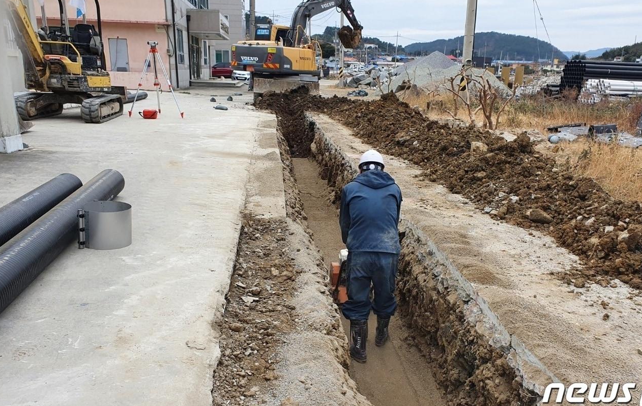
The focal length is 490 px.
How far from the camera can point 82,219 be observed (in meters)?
4.32

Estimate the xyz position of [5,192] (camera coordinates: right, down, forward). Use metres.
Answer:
(-3.59, -0.13, 5.68)

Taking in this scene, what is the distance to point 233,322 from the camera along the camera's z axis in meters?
3.57

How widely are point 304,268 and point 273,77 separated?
632 inches

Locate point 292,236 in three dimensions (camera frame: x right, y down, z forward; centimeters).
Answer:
(-31, 37, 537)

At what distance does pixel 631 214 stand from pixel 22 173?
7341mm

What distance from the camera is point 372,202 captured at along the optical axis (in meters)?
4.39

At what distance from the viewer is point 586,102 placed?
15133 mm

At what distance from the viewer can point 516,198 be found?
6.21m

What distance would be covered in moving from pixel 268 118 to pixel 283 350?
38.9ft

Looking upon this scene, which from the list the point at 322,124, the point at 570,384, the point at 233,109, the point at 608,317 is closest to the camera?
the point at 570,384

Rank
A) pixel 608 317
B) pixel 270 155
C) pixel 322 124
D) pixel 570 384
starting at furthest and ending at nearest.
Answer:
pixel 322 124 → pixel 270 155 → pixel 608 317 → pixel 570 384

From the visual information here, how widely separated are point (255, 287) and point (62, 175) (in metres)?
2.73

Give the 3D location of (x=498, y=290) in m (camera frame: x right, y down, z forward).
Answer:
(1.44, 0.71, 3.92)

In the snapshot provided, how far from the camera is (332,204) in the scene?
8.89 meters

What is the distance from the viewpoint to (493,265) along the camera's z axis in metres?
4.42

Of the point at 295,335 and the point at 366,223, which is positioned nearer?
the point at 295,335

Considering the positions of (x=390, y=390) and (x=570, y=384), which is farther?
(x=390, y=390)

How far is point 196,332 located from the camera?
3220 millimetres

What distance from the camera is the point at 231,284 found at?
4120 millimetres

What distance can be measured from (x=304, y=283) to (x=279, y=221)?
1.47 meters

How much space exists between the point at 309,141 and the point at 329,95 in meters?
10.7

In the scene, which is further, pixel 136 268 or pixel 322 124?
pixel 322 124
